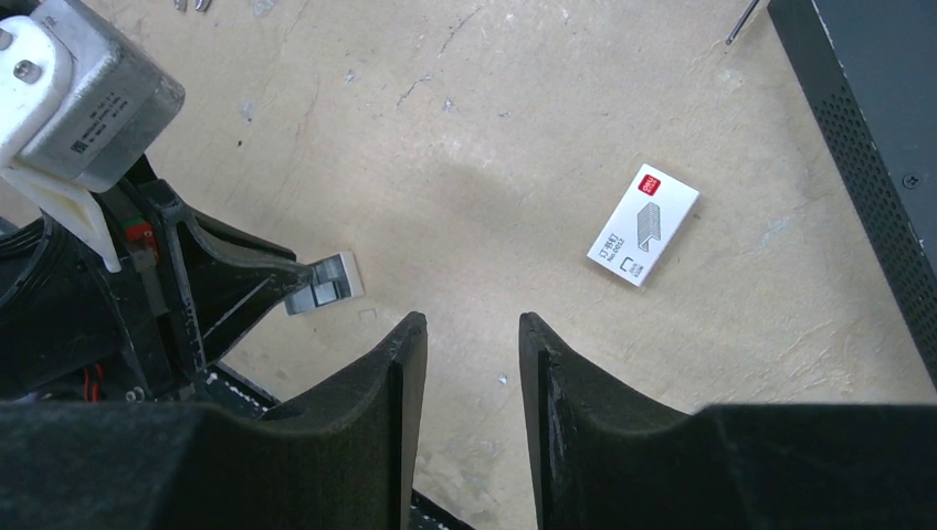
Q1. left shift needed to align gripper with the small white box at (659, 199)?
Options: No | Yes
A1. No

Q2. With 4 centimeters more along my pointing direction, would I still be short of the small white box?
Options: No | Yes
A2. Yes

